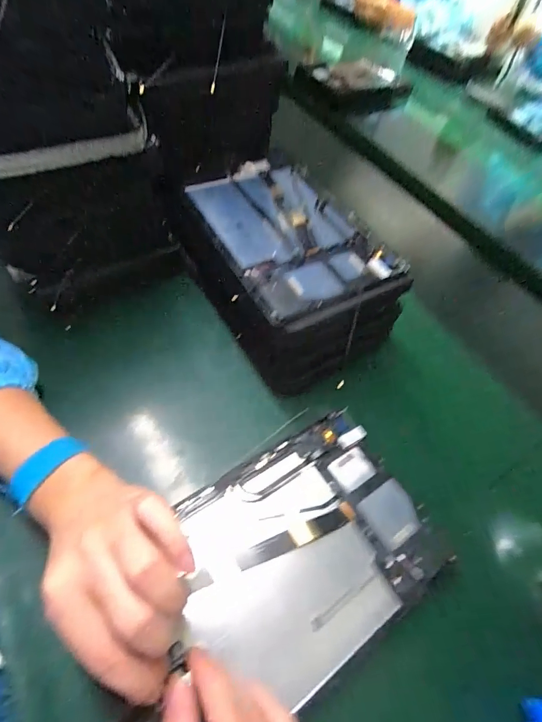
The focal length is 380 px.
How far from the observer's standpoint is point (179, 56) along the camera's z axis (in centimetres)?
33.6

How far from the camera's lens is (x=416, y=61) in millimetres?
1060

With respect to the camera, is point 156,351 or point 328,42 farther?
point 328,42

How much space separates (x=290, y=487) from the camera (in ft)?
0.985

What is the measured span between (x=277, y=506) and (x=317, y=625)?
8.0 centimetres

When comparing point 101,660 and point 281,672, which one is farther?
point 281,672

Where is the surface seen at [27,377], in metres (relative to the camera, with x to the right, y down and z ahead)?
(-0.201, 0.014, 0.311)

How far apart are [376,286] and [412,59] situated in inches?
44.62

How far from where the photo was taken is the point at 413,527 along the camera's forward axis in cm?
29.9

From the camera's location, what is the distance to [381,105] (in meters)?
0.887

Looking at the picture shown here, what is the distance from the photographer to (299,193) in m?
0.401

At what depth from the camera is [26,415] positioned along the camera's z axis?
0.919ft

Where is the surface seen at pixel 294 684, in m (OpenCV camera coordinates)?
(0.014, 0.200, 0.231)

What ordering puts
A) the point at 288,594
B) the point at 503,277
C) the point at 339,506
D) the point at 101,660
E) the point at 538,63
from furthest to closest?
the point at 538,63, the point at 503,277, the point at 339,506, the point at 288,594, the point at 101,660

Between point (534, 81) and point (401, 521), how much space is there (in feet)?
4.875

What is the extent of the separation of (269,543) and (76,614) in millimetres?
135

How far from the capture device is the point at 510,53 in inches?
40.83

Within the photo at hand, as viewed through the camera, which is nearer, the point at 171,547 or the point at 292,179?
the point at 171,547

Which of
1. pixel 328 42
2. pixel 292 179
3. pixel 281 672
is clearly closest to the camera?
pixel 281 672

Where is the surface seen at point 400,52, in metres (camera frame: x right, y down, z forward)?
(0.380, -0.903, 1.100)

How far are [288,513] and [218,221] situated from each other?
0.892ft

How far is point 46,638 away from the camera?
0.826 ft
